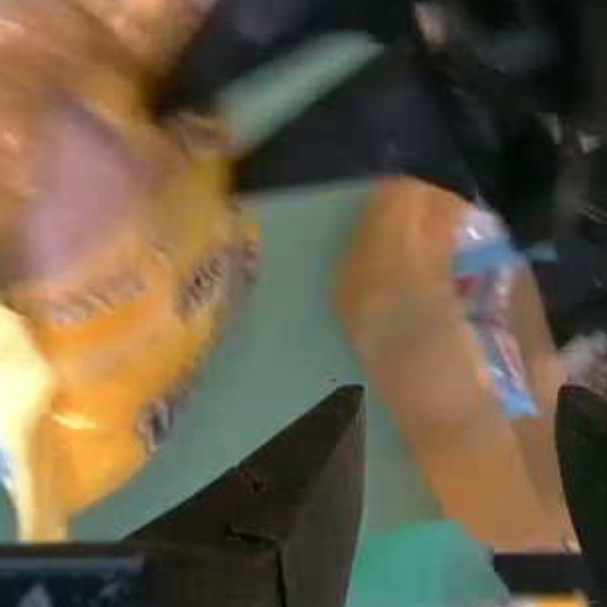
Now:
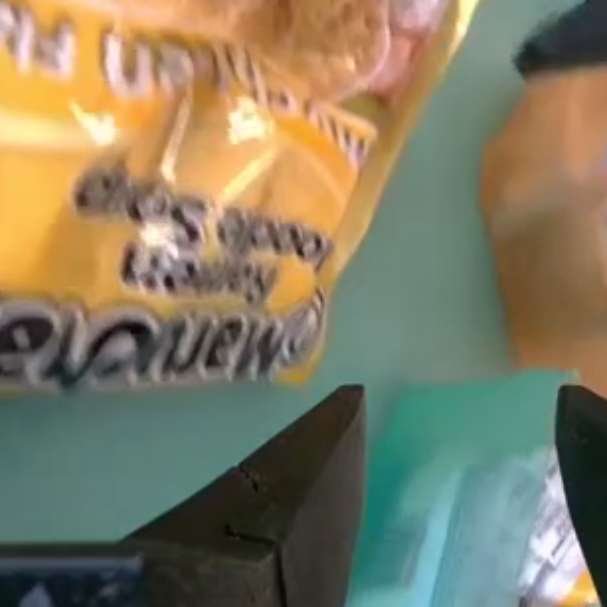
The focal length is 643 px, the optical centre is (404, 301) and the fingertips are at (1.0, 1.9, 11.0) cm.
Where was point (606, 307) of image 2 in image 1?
[481, 402]
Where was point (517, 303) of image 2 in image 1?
[399, 404]
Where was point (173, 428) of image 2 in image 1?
out of view
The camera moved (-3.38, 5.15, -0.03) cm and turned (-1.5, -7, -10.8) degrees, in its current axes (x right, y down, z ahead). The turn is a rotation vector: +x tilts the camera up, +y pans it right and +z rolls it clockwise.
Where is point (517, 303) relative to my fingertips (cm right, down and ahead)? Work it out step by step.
Same point in image 1: (399, 404)
Lens distortion: small
With the camera's turn undone = (399, 404) rotated by (1.5, 7, 10.8) degrees = (460, 392)
Parallax in y = 392 - 303 = 89 px
Pixels from centre = 392 - 301 = 91 px
Depth = (focal length * move down - pixels from centre * move ahead) / parallax = (643 * 5.15 - 91 * (-0.03)) / 89 = (3311.45 - (-2.73)) / 89 = 3314.18 / 89 = 37.2 cm
Right of the camera = (x - centre x) * depth / focal length = (517 - 404) * 37.2 / 643 = 6.5 cm
Down from the camera = (y - centre y) * depth / focal length = (303 - 301) * 37.2 / 643 = 0.1 cm
Offset = (right, down, depth) - fingertips = (6.5, 0.1, 37.2) - (1.0, 1.9, 11.0) = (5.5, -1.8, 26.2) cm
If I closed now, would that point be between the fingertips? no
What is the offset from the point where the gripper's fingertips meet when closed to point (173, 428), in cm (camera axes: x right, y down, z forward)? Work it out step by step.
Same point in image 1: out of view, so can't triangulate
Depth ~ 16.1 cm
Right of the camera = (x - centre x) * depth / focal length = (173 - 404) * 16.1 / 643 = -5.8 cm
Down from the camera = (y - centre y) * depth / focal length = (428 - 301) * 16.1 / 643 = 3.2 cm
Offset = (right, down, depth) - fingertips = (-5.8, 3.2, 16.1) - (1.0, 1.9, 11.0) = (-6.8, 1.3, 5.1) cm
If I closed now, would that point be between the fingertips? no
